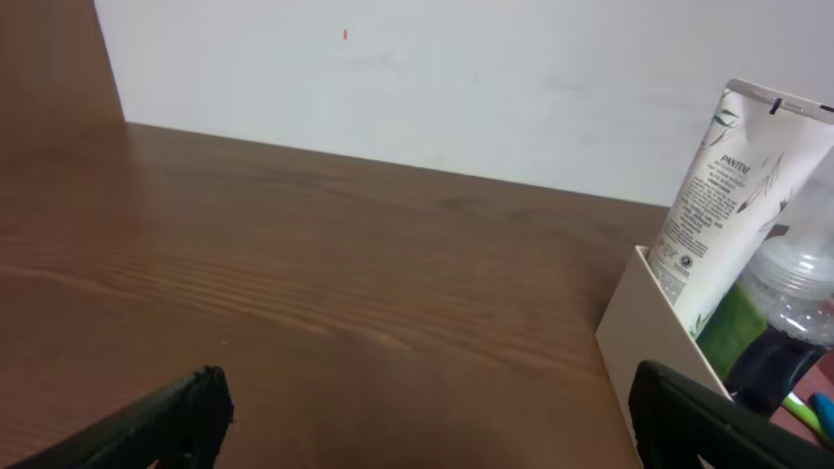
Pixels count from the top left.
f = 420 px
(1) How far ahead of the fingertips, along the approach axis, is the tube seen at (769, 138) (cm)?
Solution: 15.4
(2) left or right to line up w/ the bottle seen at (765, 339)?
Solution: right
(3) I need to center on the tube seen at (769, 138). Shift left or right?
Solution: right
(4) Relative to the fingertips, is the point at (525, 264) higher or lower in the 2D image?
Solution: higher
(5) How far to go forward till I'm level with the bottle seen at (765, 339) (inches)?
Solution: 5.0
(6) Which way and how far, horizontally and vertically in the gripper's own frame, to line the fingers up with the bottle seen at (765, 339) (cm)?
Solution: right by 20.6 / down by 9.3
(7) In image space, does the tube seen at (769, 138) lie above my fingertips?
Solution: yes
